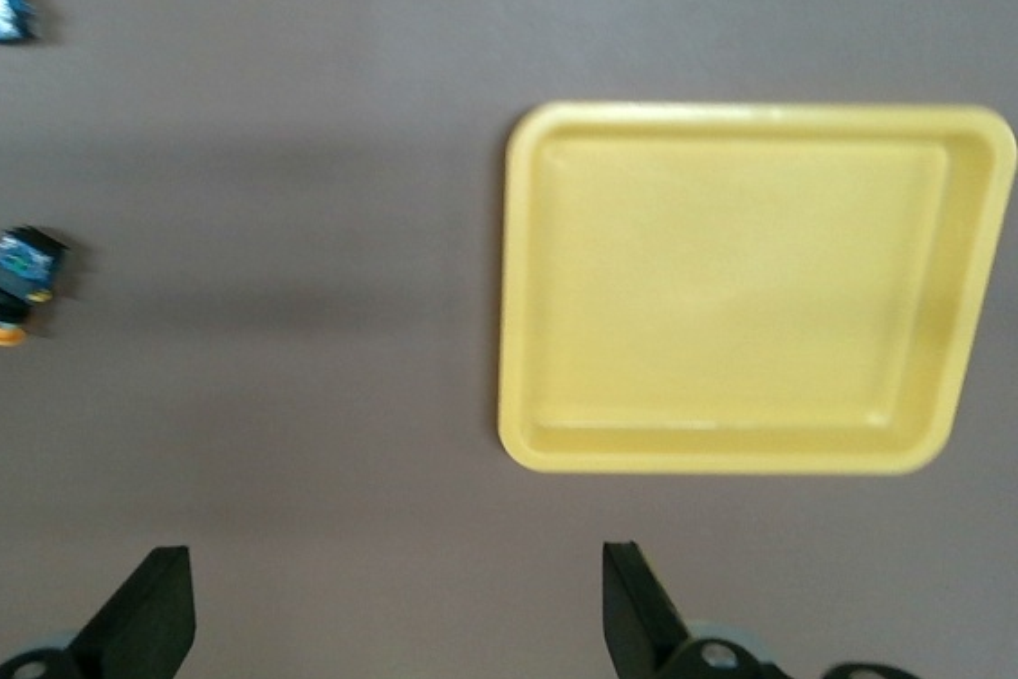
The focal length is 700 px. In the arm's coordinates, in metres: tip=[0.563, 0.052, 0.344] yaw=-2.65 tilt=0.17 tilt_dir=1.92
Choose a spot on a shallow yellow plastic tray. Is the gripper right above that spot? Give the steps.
Shallow yellow plastic tray: at (748, 282)
Where the gripper would land: (435, 251)
Gap right in the image ≈ 0.226 m
Gap up in the image ≈ -0.025 m
Image right, in the arm's axes = (cos(yaw), sin(yaw)) = (cos(-2.65), sin(-2.65)) = (-0.882, -0.472)
Image up, in the arm's axes = (-sin(yaw), cos(yaw)) = (0.472, -0.882)
Move = gap right * image right + gap up * image up = 0.226 * (-0.882, -0.472) + (-0.025) * (0.472, -0.882) = (-0.211, -0.085) m
Target = tip + move = (0.563, 0.052) + (-0.211, -0.085) = (0.352, -0.033) m
Distance to move = sqrt((-0.211)^2 + (-0.085)^2) = 0.227 m
Lined up (within 0.02 m)? 0.227 >= 0.02, so no
